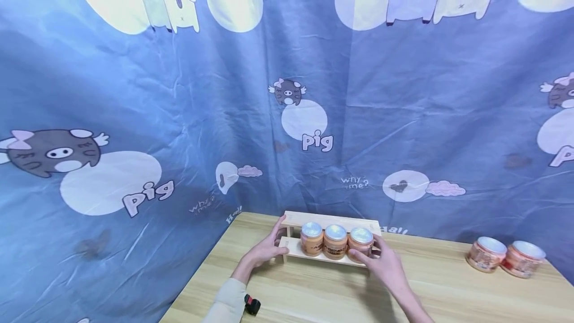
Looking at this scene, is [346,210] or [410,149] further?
[346,210]

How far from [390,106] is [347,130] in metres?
0.12

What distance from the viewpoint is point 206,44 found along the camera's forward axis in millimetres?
515

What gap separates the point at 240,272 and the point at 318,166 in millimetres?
409

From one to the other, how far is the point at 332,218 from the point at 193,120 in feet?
1.72

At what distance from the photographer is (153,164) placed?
1.249 feet

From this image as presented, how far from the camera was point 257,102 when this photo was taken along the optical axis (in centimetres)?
60.2

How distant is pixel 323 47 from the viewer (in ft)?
1.63

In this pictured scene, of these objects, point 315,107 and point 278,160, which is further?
point 278,160

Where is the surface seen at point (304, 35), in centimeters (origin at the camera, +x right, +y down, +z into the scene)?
(5.4, -33.4, 49.6)

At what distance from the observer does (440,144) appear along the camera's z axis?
0.54 m

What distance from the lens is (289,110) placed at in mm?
606

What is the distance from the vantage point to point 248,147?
2.257ft

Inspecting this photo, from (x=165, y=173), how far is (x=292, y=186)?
438 millimetres

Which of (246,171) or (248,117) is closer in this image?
(248,117)

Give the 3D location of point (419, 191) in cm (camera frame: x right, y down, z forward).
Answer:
(41.9, 10.2, 63.7)

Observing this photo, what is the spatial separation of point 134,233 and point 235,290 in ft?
0.89

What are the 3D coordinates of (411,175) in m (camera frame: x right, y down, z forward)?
(0.384, 0.044, 0.619)

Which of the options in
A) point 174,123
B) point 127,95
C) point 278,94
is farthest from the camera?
point 278,94

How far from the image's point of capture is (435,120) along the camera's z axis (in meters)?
0.52

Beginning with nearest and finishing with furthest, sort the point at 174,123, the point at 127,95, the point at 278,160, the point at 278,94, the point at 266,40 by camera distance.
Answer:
the point at 127,95 → the point at 174,123 → the point at 266,40 → the point at 278,94 → the point at 278,160

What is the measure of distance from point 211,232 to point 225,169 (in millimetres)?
243

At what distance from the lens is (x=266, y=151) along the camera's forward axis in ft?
2.25
